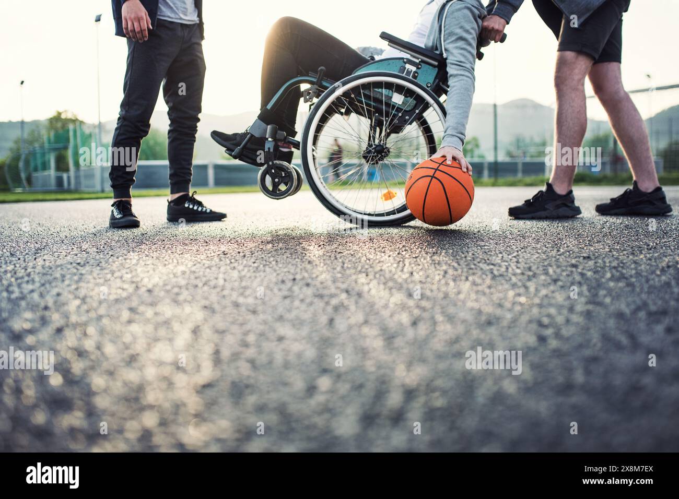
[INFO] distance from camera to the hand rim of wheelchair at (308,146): 3.02 metres
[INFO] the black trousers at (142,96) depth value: 3.26 metres
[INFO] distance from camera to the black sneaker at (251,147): 3.19 metres
